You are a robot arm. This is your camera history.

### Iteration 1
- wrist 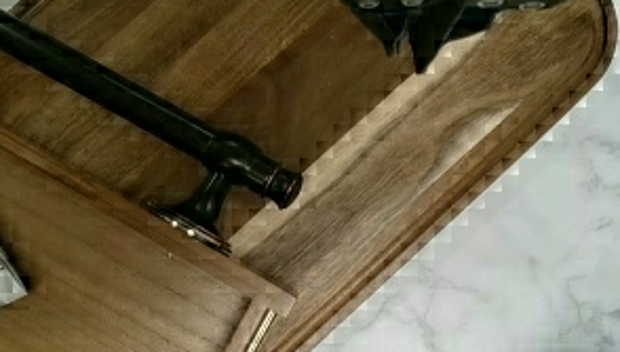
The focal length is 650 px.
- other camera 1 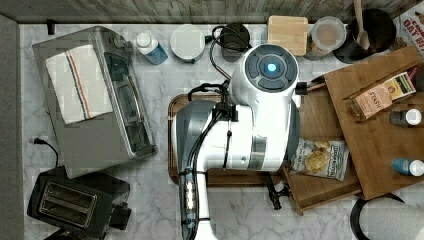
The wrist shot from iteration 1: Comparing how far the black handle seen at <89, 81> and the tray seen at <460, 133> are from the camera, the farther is the tray.
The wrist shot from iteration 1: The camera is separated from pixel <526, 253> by 45.0 cm.

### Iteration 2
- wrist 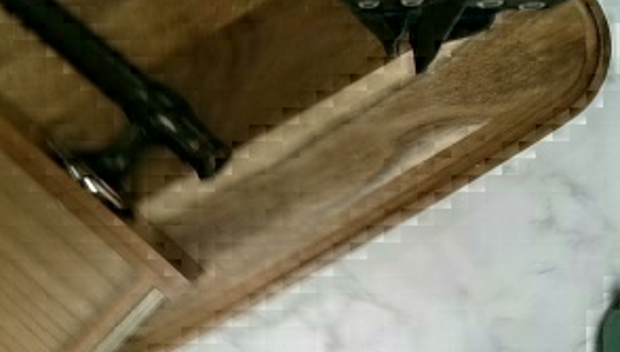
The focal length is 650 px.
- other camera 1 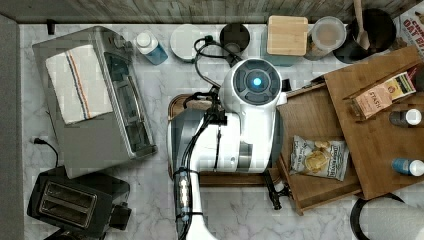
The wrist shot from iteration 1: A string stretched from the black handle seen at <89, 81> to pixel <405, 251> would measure 22.5 cm.
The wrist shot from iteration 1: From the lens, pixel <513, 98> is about 44.9 cm away.
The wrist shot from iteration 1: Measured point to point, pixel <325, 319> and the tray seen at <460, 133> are 15.4 cm apart.
